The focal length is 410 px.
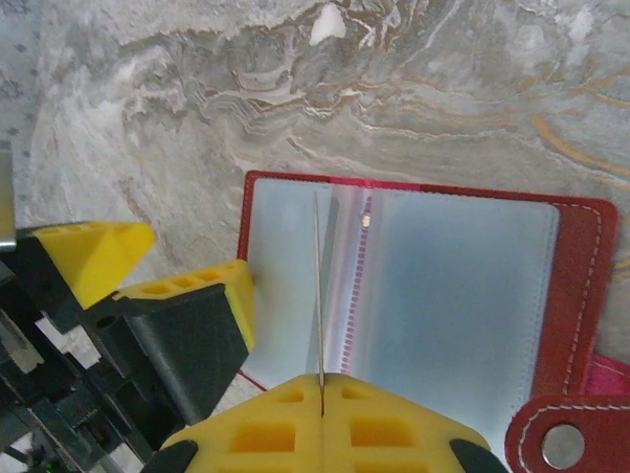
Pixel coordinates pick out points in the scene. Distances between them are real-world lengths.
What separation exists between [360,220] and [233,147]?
10.2 cm

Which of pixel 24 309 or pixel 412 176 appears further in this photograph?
pixel 24 309

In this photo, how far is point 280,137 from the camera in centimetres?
20.3

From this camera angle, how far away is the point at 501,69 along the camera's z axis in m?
0.131

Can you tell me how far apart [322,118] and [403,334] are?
10.0 cm

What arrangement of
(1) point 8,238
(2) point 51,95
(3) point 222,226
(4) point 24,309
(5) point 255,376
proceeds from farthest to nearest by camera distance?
1. (2) point 51,95
2. (3) point 222,226
3. (5) point 255,376
4. (4) point 24,309
5. (1) point 8,238

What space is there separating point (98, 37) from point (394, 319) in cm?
40.4

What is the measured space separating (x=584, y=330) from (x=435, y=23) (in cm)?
11.4

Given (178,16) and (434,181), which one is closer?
(434,181)

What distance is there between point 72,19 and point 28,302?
40.8 centimetres

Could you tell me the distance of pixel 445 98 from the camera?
0.144m

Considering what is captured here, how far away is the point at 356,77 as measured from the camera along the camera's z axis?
0.565 feet

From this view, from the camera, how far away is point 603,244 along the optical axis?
108mm

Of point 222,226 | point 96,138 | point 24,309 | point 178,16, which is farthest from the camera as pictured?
point 96,138

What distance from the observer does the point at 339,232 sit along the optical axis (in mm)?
169

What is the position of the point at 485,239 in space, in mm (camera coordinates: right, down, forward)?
(54, 1, 128)

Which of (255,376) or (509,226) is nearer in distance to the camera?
(509,226)

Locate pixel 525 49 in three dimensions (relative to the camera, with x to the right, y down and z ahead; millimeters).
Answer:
(66, -58, 127)

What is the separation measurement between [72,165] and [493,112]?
425 millimetres

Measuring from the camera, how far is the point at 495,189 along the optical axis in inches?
5.12

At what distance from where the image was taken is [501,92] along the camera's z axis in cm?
13.1

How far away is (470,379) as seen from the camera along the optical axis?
0.421 ft

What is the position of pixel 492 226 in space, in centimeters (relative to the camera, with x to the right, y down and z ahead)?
(5.6, -0.3, 12.7)
